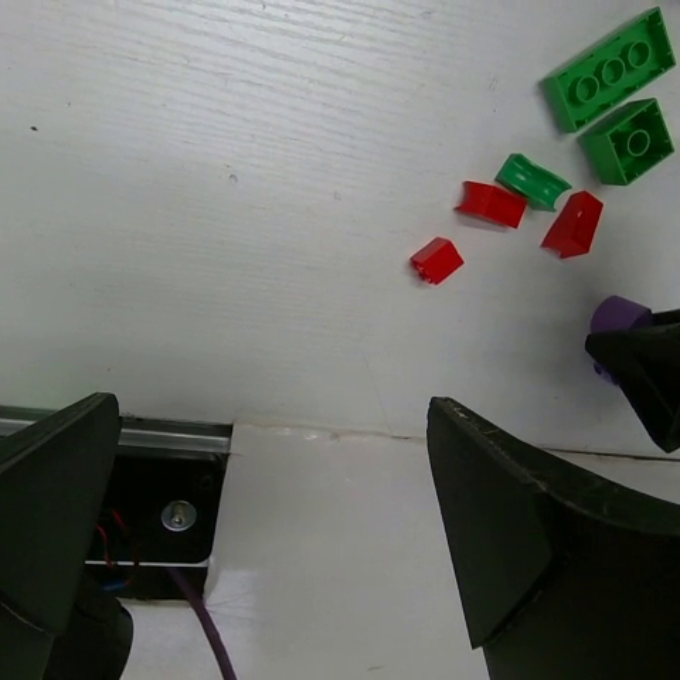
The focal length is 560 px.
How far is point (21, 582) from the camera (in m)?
0.10
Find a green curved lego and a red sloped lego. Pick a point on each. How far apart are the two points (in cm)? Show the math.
Green curved lego: pixel (519, 176), depth ≈ 29.4 cm
Red sloped lego: pixel (573, 233), depth ≈ 30.1 cm
Difference across the image ≈ 4.3 cm
Depth difference = 30.1 − 29.4 = 0.7 cm
Total distance = √(difference across the image² + depth difference²) = √(4.3² + 0.7²) = 4.4 cm
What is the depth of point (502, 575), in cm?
9.6
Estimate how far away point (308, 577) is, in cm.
35.5
